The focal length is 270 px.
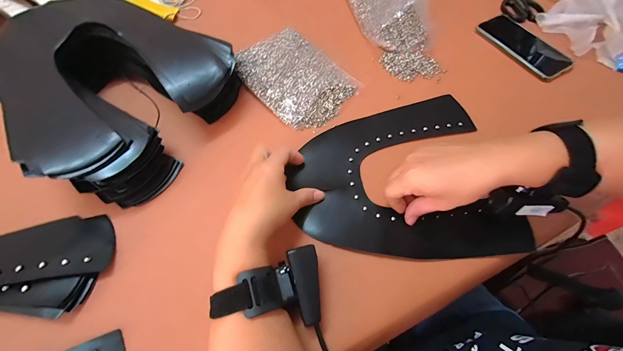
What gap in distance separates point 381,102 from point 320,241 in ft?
0.830

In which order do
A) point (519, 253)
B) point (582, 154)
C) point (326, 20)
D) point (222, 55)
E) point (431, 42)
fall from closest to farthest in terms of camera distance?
1. point (582, 154)
2. point (519, 253)
3. point (222, 55)
4. point (326, 20)
5. point (431, 42)

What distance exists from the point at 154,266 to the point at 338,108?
0.313 metres

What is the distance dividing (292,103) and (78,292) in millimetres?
330

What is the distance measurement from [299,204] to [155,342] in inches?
7.44

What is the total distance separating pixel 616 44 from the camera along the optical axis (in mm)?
471

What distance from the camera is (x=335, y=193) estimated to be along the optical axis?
0.342m

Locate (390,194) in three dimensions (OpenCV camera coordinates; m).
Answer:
(0.087, 0.021, 0.299)

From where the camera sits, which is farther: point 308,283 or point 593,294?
point 593,294

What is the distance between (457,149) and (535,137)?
0.223 feet

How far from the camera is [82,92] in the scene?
0.316 meters

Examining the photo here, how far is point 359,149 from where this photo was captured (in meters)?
0.373

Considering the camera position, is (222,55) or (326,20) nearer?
(222,55)

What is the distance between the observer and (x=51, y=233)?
11.91 inches

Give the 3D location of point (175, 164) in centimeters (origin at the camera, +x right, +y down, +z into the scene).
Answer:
(-17.9, -1.5, 35.7)

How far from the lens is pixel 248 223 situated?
0.243 meters

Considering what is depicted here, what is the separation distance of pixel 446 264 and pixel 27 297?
42.8 cm

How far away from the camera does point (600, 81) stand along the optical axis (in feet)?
1.592

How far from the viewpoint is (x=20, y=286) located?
264mm

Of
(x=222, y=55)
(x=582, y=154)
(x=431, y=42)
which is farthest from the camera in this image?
(x=431, y=42)

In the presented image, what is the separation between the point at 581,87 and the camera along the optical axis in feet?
1.654

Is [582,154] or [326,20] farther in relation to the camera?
[326,20]

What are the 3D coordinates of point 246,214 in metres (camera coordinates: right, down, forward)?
(-0.059, 0.036, 0.247)
